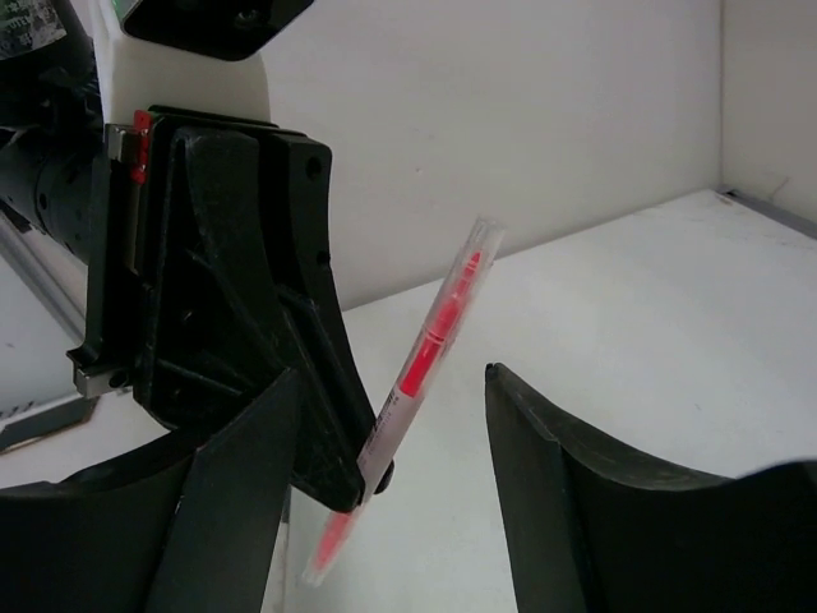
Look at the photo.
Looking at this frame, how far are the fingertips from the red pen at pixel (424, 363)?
The red pen at pixel (424, 363) is 1.1 cm away.

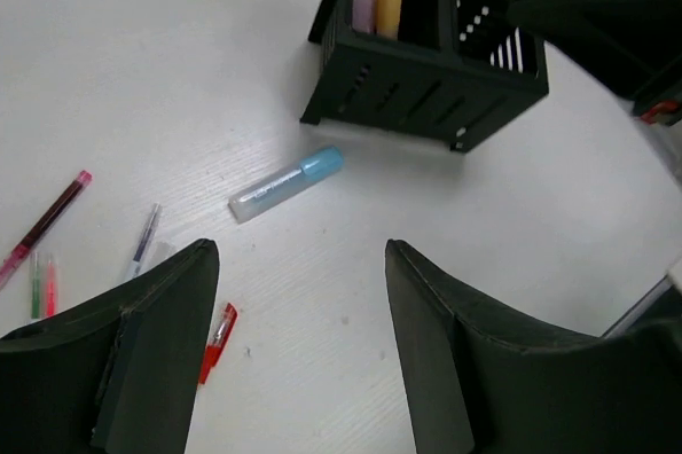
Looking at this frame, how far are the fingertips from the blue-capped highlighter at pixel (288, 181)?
The blue-capped highlighter at pixel (288, 181) is 27.0 cm away.

